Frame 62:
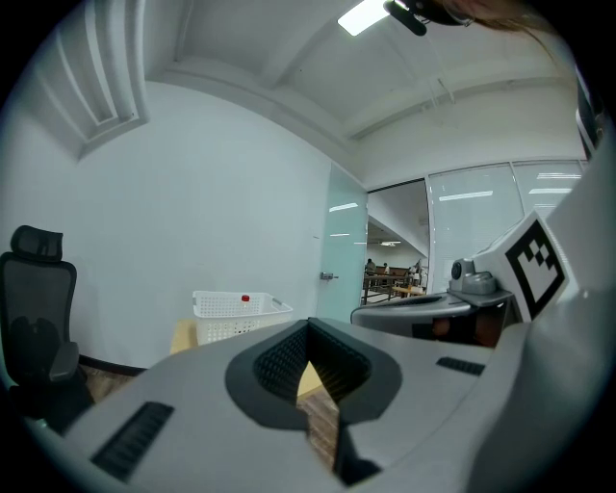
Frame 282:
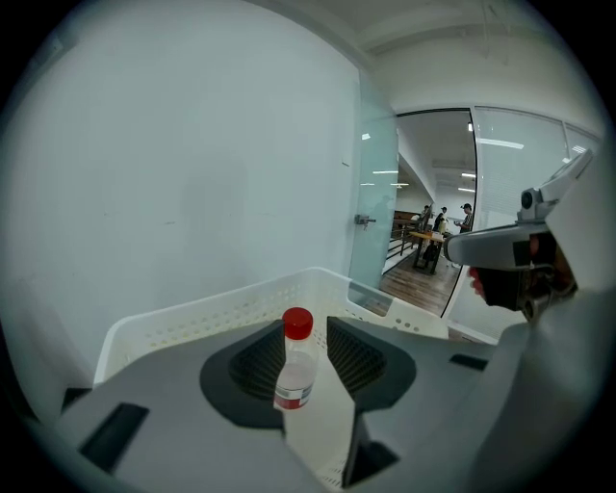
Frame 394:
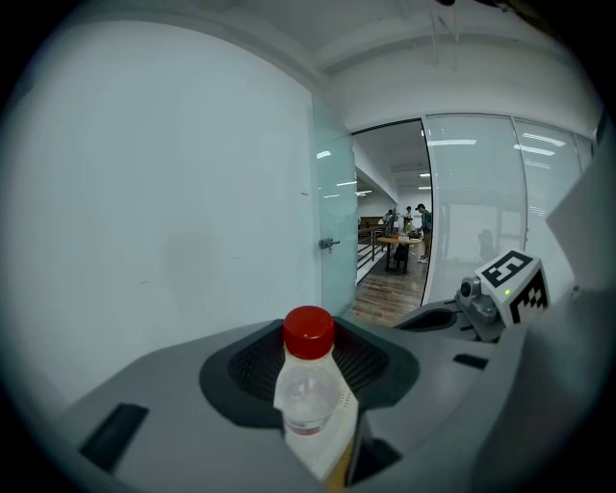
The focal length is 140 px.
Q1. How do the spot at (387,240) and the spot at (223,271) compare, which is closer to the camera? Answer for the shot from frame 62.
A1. The spot at (223,271).

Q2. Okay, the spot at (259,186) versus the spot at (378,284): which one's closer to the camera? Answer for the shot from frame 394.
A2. The spot at (259,186).

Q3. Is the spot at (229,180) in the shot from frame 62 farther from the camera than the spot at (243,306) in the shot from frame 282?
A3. Yes.

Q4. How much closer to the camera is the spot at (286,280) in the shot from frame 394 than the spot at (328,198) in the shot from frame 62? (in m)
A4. 0.60 m.

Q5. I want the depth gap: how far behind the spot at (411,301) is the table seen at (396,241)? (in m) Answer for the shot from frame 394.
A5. Approx. 0.85 m.

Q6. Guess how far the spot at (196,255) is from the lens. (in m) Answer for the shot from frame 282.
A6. Approx. 0.53 m.

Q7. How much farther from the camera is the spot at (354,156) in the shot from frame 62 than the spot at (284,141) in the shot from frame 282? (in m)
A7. 1.75 m.

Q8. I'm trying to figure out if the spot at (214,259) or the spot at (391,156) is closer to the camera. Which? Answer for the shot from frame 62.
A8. The spot at (214,259).

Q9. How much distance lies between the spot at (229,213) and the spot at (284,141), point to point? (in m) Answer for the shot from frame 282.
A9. Approx. 0.46 m.

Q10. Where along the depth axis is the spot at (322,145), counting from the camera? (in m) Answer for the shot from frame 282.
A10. Approx. 0.80 m.

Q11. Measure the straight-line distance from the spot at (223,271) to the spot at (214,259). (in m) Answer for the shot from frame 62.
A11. Approx. 0.11 m.

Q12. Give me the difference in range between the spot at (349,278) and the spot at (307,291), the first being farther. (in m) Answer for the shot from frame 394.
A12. Approx. 0.48 m.

